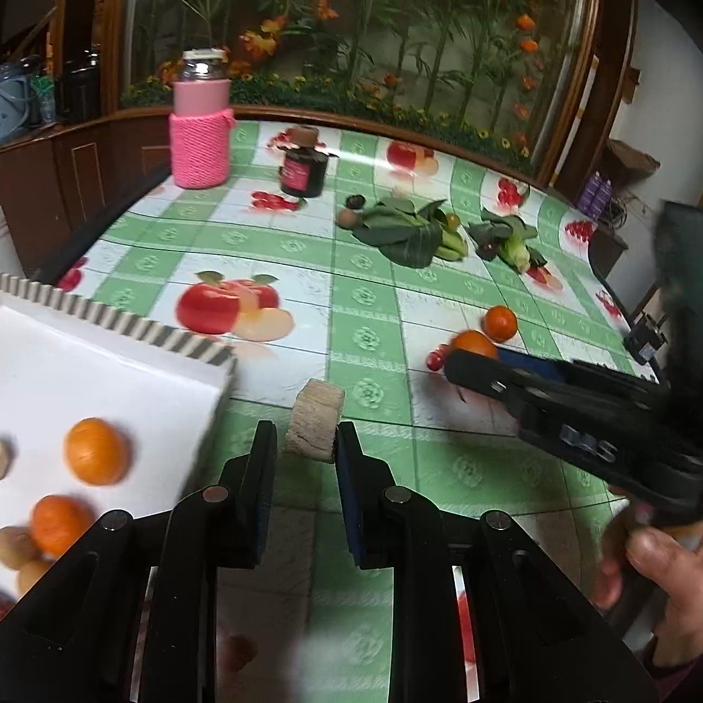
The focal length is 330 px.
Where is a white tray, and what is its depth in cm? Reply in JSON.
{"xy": [103, 317], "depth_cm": 17.6}
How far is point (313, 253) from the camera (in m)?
0.307
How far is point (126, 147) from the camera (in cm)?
98.9
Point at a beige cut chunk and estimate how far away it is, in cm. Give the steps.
Pixel: (314, 419)
Edge pixels: (307, 458), (321, 381)
Size in pixels = √((321 - 307)² + (458 - 381)²) = 78 px
True size ≈ 2.9 cm
Depth = focal length × true size / size in pixels = 330 × 2.9 / 78 = 12.3 cm
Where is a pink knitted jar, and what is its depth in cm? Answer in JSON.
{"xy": [200, 144], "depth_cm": 32.7}
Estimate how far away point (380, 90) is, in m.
0.921
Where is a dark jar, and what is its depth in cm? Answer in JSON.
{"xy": [304, 168], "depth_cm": 36.2}
